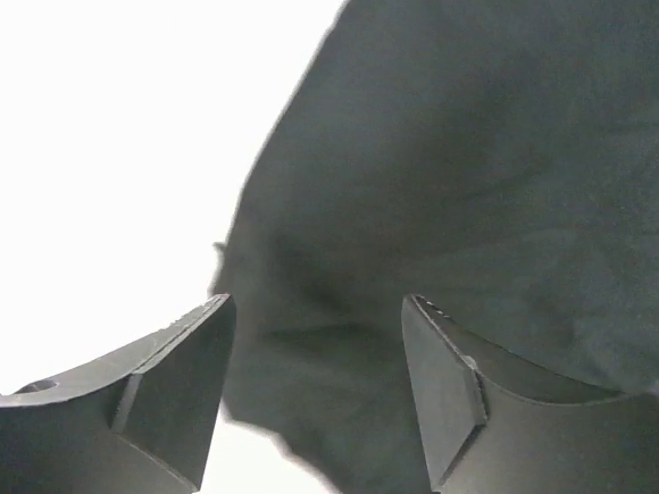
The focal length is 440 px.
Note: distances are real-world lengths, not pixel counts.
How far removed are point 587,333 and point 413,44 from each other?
13.6 cm

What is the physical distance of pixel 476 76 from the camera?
0.511ft

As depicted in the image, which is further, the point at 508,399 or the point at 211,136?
the point at 211,136

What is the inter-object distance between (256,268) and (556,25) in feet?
0.516

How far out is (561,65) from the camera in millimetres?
146

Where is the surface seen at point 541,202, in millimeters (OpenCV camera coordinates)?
(81, -17, 170)

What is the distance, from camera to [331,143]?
0.613ft

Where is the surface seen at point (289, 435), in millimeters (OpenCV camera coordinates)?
(-21, 97, 225)

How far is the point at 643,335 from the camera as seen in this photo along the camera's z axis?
0.172 metres

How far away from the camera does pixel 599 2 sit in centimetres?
13.5

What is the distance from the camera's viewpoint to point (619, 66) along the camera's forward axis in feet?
0.457

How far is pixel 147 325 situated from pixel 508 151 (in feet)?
0.861

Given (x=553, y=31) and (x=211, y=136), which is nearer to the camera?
(x=553, y=31)

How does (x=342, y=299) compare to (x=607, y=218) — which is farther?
(x=342, y=299)

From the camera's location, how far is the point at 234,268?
228 mm

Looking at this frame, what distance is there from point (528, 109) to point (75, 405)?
6.26 inches

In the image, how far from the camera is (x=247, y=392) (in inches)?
8.91
